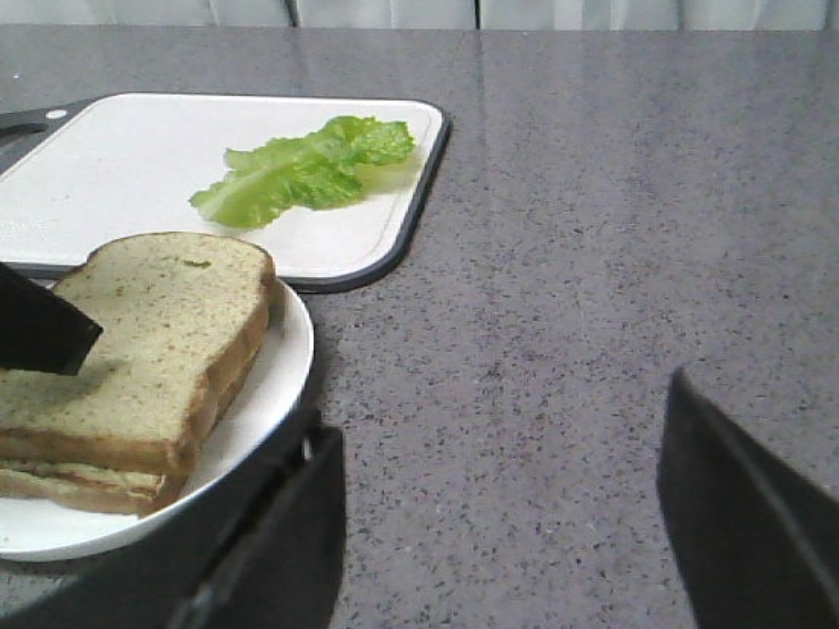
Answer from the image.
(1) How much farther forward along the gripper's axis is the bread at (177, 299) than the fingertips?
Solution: Still 9.3 inches.
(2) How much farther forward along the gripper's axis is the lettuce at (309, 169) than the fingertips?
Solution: Still 15.4 inches.
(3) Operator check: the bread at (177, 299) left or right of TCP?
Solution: Should be left.
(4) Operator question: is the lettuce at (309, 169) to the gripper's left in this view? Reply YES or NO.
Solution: YES.
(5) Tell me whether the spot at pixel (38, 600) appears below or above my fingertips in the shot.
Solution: In the shot, the spot at pixel (38, 600) is below the fingertips.
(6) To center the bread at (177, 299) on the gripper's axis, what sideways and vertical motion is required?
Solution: The gripper should go 6.0 inches left and 3.2 inches down.
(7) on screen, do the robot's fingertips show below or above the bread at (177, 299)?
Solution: In the picture, the robot's fingertips are below the bread at (177, 299).
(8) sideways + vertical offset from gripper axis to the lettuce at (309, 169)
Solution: Go 4.8 inches left and 2.2 inches down.
